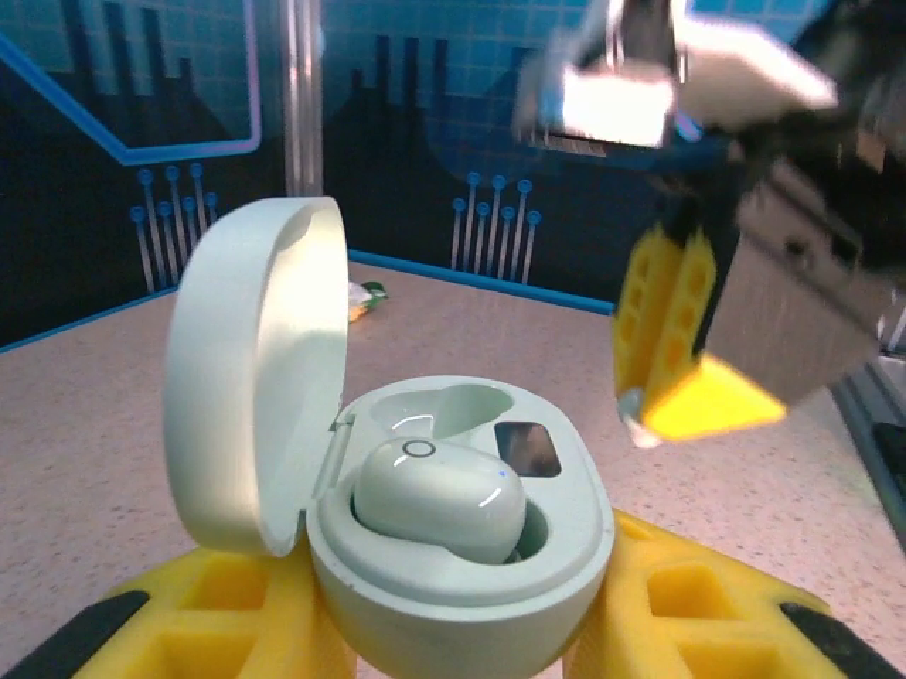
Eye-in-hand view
(1) To push the charging case at pixel <244, 385> off the nearer of the photo's left and right edges, which side of it do I poke, left or right?
Solution: right
(2) To centre the charging case at pixel <244, 385> in the next shot, should the wrist yaw right or left?
Solution: left
